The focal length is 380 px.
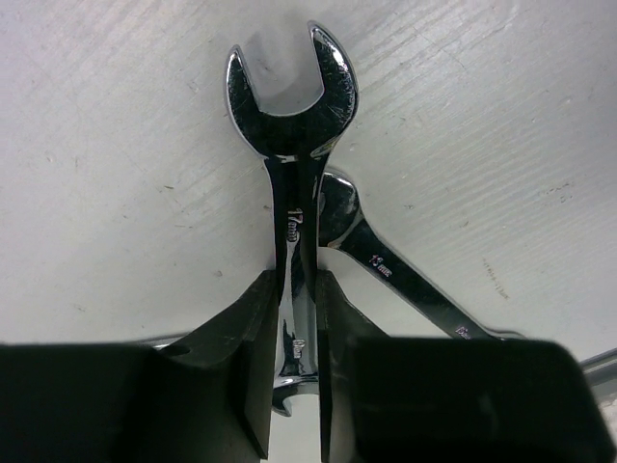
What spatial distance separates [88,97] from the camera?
0.105m

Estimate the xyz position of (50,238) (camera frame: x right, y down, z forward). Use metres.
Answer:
(-0.092, 0.001, 0.131)

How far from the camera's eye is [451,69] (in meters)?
0.107

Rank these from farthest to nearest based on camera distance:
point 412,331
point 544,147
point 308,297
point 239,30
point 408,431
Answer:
point 412,331
point 308,297
point 544,147
point 239,30
point 408,431

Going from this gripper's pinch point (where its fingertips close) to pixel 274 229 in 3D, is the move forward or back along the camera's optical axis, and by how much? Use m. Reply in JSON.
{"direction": "back", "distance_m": 0.018}

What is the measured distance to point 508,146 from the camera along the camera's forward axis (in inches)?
4.79

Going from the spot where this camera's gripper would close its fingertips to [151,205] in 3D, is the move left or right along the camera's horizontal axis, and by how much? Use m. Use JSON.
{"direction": "left", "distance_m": 0.048}

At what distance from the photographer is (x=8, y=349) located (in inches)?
1.33

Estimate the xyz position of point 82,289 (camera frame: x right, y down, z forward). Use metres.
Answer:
(-0.089, 0.021, 0.146)

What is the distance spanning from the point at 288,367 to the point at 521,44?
0.153 m

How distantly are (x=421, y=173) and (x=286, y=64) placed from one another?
0.056 metres

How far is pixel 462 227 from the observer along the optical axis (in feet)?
0.459

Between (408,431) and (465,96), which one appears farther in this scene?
(465,96)

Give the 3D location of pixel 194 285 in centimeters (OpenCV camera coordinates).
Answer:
(-4.6, 1.9, 14.8)

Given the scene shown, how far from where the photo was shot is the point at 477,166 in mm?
125

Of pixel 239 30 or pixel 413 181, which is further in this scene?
pixel 413 181

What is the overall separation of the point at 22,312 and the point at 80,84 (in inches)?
4.01

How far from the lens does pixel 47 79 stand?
4.00 inches

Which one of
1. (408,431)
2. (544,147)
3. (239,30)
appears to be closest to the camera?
(408,431)

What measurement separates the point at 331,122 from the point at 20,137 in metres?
0.092

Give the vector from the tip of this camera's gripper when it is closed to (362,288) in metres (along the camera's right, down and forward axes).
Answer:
(0.027, 0.005, 0.005)

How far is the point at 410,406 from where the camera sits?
30 millimetres

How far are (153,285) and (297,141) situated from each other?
8.2 centimetres

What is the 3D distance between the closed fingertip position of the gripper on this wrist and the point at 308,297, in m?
0.009

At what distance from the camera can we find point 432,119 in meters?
0.115

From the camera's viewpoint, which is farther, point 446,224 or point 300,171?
point 446,224

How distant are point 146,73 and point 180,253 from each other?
6.2 centimetres
